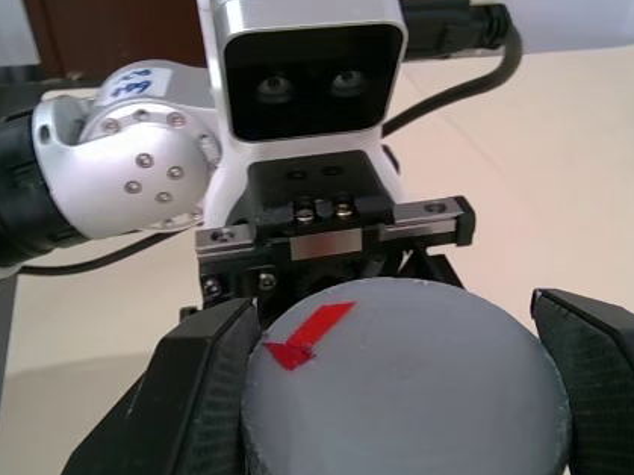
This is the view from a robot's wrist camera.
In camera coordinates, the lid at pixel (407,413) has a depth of 3.2 in.
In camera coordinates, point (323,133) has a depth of 6.3 in.
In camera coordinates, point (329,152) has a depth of 6.6 in.
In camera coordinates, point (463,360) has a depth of 3.6 in.
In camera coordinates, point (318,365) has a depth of 3.6 in.
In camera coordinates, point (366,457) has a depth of 3.0 in.
